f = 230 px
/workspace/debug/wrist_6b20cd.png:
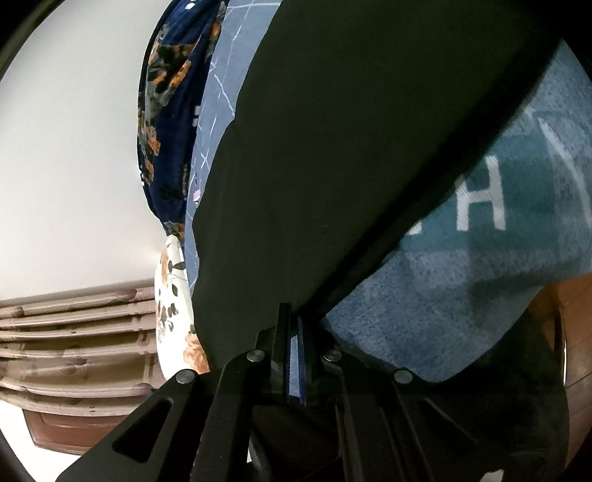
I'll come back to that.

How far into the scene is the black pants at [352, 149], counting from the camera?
3.1 inches
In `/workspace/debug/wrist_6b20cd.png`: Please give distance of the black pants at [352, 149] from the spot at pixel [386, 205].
1.1 inches
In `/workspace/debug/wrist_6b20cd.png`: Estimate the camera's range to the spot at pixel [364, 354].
3.4 inches
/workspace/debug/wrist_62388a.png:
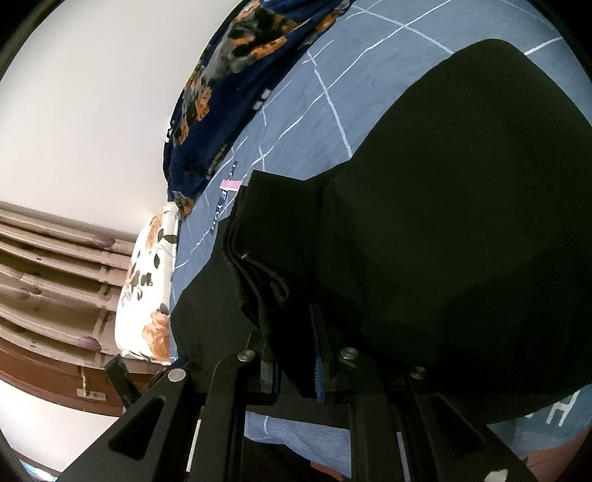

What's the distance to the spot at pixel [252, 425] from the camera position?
7.1 inches
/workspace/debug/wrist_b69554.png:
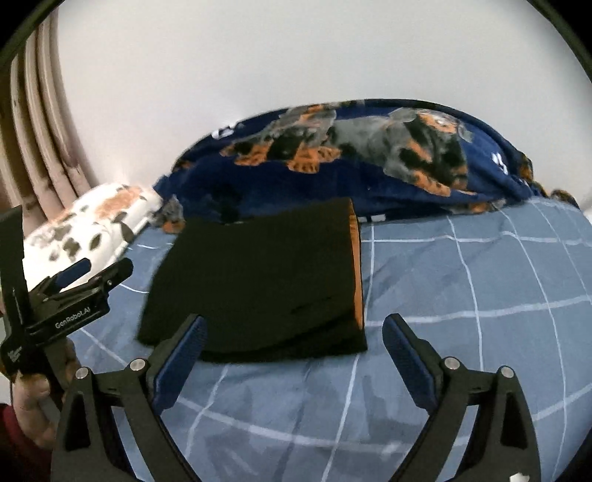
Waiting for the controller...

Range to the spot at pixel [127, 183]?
25.5 inches
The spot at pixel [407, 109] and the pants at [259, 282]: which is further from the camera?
the spot at pixel [407, 109]
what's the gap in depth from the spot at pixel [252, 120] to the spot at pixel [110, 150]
5.7 inches
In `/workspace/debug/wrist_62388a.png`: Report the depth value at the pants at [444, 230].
3.5 inches
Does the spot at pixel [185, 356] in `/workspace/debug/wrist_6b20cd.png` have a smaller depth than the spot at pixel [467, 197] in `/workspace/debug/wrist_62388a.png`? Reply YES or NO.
NO
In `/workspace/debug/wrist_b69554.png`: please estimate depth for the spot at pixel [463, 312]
7.2 inches
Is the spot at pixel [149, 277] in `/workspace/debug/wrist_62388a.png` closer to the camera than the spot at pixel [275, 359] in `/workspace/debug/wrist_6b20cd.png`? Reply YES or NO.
NO
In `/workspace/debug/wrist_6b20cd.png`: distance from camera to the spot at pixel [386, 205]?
2.7 inches
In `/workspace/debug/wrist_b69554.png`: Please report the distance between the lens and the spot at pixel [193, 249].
12.5 inches
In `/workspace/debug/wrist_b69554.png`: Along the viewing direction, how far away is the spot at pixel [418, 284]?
8.9 inches
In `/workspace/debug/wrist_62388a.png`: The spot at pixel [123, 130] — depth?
19.8 inches
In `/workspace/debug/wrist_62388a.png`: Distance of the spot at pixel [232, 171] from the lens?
15.2 inches
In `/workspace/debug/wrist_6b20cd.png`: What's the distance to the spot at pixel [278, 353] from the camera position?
3.3 inches
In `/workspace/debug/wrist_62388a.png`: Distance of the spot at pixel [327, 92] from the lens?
8.0 inches
